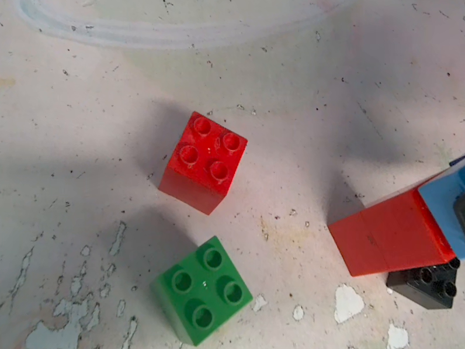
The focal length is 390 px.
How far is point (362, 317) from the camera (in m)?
0.228
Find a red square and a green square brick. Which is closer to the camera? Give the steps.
Red square: pixel (204, 161), depth ≈ 19.4 cm
Green square brick: pixel (200, 290), depth ≈ 17.1 cm
Depths: 17.1 < 19.4
Answer: green square brick
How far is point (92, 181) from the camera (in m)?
0.213
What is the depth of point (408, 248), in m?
0.182
